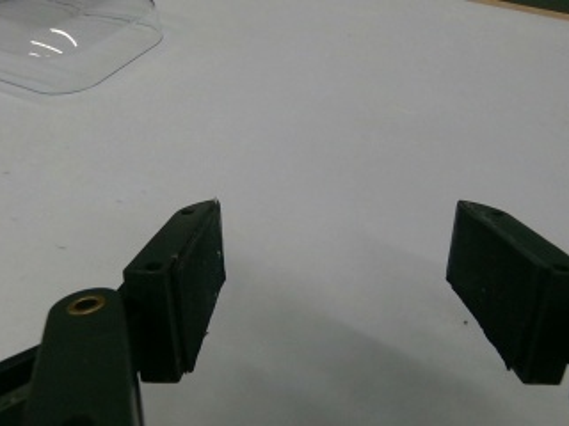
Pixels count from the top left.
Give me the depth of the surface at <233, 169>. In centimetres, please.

18.2

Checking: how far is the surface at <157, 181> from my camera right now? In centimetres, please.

17.5

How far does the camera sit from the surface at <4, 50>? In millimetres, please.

241

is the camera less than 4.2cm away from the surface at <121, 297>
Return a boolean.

false

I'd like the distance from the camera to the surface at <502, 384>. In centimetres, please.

12.0

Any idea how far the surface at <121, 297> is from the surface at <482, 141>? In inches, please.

7.8

